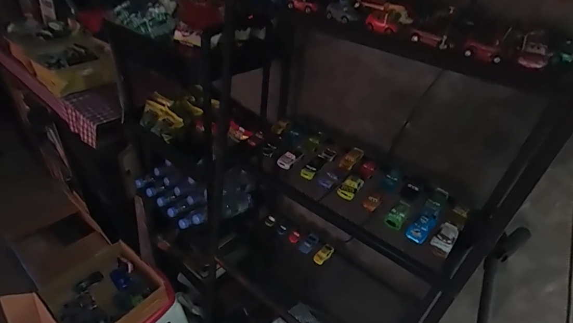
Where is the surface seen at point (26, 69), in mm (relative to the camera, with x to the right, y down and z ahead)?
(-1011, -357, 1268)

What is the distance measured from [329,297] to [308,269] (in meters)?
0.13

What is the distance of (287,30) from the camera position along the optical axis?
0.87 m

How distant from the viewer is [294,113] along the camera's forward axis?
101.5cm

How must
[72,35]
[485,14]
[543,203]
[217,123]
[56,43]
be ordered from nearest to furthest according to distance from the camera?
[485,14] → [543,203] → [217,123] → [56,43] → [72,35]

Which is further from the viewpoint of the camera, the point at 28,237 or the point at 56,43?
the point at 28,237

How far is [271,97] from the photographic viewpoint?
1000mm

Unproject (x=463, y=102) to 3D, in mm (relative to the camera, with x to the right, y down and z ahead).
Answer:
(364, -120, 672)

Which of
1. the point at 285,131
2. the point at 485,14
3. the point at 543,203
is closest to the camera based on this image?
the point at 485,14

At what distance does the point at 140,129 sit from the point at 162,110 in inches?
4.12

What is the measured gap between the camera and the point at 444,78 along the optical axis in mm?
664

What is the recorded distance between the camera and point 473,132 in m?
0.69

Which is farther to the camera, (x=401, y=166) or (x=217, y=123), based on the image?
(x=217, y=123)

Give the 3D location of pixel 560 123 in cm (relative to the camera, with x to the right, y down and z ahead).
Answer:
(33.0, -4.6, 39.3)

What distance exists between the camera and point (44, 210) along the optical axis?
149.7cm

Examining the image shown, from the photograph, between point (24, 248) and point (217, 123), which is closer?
point (217, 123)

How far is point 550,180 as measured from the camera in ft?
2.12

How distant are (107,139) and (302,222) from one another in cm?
73.5

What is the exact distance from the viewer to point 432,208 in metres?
0.69

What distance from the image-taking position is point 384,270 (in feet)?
3.26

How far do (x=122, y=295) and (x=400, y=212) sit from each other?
0.91 metres

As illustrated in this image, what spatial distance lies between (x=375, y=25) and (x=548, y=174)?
47.7cm

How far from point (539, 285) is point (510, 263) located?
0.259ft
